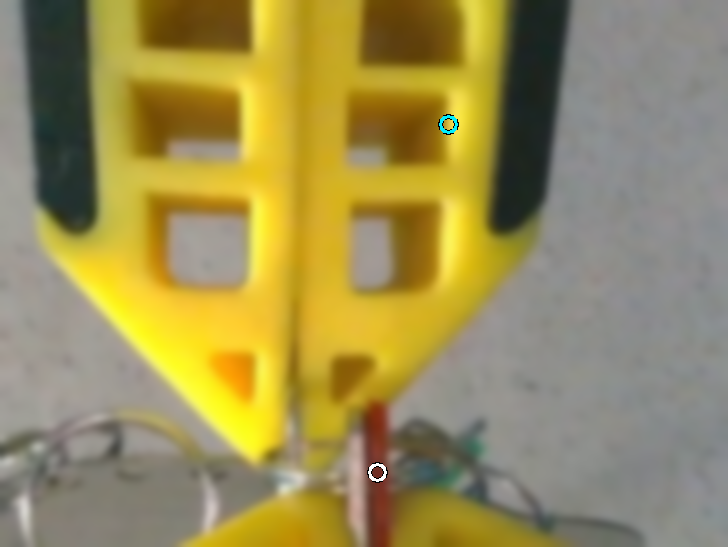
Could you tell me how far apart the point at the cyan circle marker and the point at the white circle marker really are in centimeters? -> 3.4 cm
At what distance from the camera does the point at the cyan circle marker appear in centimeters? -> 9.7 cm
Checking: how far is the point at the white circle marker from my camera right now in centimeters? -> 8.5 cm
